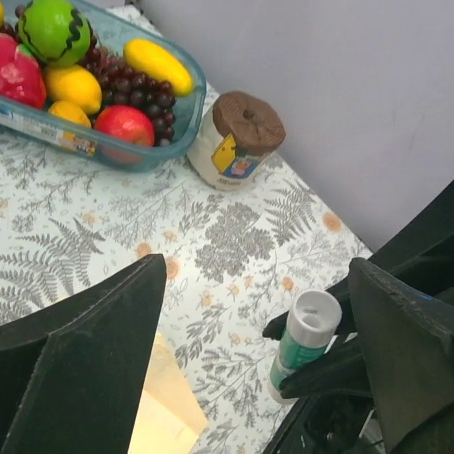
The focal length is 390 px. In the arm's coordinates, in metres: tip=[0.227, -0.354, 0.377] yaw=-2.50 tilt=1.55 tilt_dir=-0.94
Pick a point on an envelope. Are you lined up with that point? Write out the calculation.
Envelope: at (170, 424)
Going straight down, the gripper lands at: (90, 424)
Offset right in the image ≈ 0.082 m
Offset up in the image ≈ 0.008 m
Image right, in the arm's axes = (cos(yaw), sin(yaw)) = (cos(-2.50), sin(-2.50)) = (-0.801, -0.598)
Image up, in the arm's axes = (-sin(yaw), cos(yaw)) = (0.598, -0.801)
Move = offset right × image right + offset up × image up = 0.082 × (-0.801, -0.598) + 0.008 × (0.598, -0.801) = (-0.061, -0.055) m
Goal = tip + move = (0.227, -0.354) + (-0.061, -0.055) = (0.166, -0.409) m
Distance to move = √((-0.061)² + (-0.055)²) = 0.082 m
Lined up (within 0.02 m)? 0.082 ≥ 0.02, so no
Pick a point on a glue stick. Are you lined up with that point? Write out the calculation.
Glue stick: at (314, 314)
Going straight down, the gripper lands at: (90, 424)
Offset right in the image ≈ 0.028 m
Offset up in the image ≈ -0.012 m, ignoring height (the point only appears above the landing spot because of the viewpoint)
Image right, in the arm's axes = (cos(yaw), sin(yaw)) = (cos(-2.50), sin(-2.50)) = (-0.801, -0.598)
Image up, in the arm's axes = (-sin(yaw), cos(yaw)) = (0.598, -0.801)
Move = offset right × image right + offset up × image up = 0.028 × (-0.801, -0.598) + (-0.012) × (0.598, -0.801) = (-0.030, -0.007) m
Goal = tip + move = (0.227, -0.354) + (-0.030, -0.007) = (0.197, -0.361) m
Distance to move = √((-0.030)² + (-0.007)²) = 0.031 m
Lined up (within 0.02 m)? 0.031 ≥ 0.02, so no
